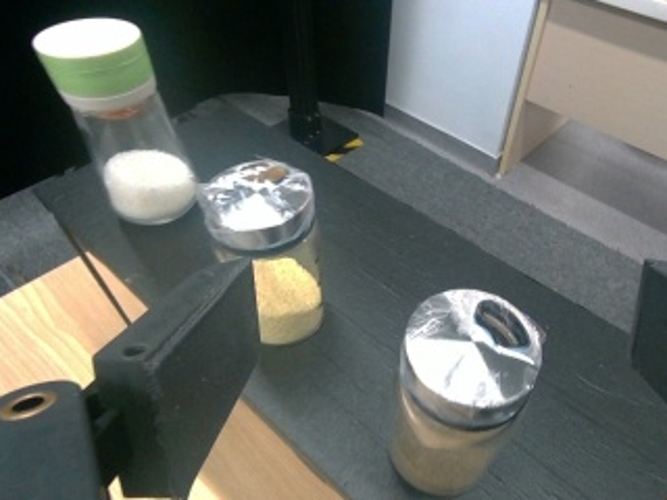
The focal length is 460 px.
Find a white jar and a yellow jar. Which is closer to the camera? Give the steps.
White jar: at (119, 126), depth ~ 32.5 cm
Yellow jar: at (267, 255), depth ~ 25.4 cm
Comparison: 25.4 < 32.5
Closer to the camera: yellow jar
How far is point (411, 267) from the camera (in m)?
0.379
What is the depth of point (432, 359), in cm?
19.6
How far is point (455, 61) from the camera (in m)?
1.851
